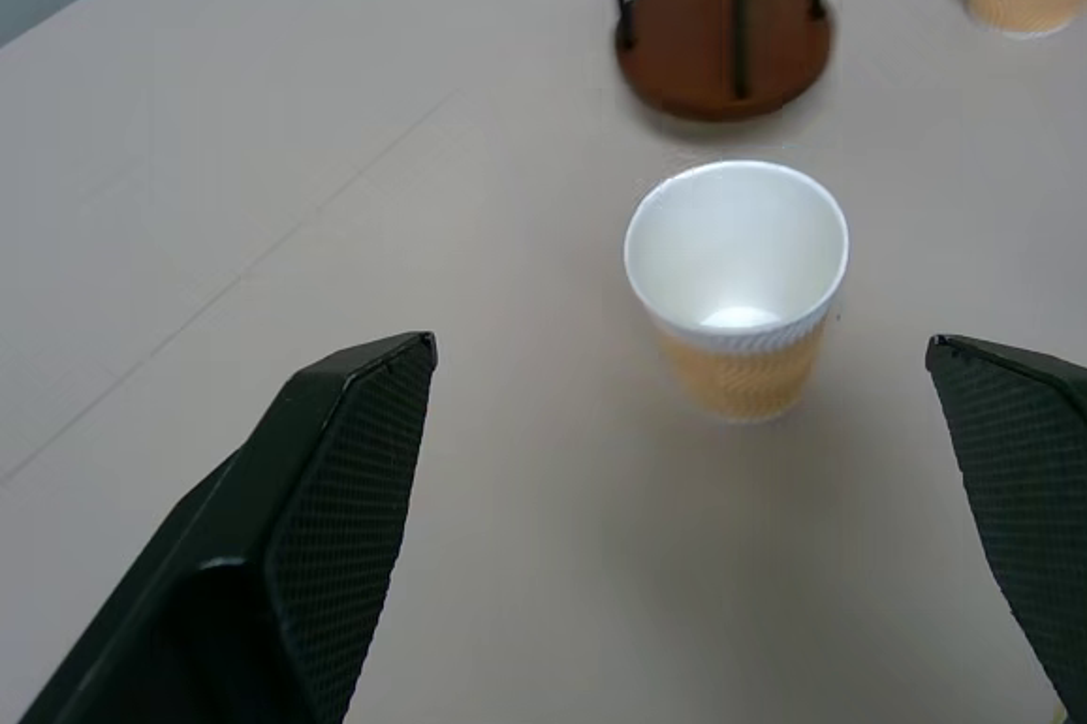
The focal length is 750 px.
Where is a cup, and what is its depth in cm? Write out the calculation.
Pixel: (738, 243)
Edges: (687, 392), (767, 162)
Span in the image = √((767 − 687)² + (392 − 162)²) = 244 px
Real span ≈ 9.1 cm
Depth = focal length × real span / span in the image = 750 × 9.1 / 244 = 28.0 cm
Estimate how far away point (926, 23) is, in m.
0.40
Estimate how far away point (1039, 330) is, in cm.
29.1
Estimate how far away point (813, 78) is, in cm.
35.8
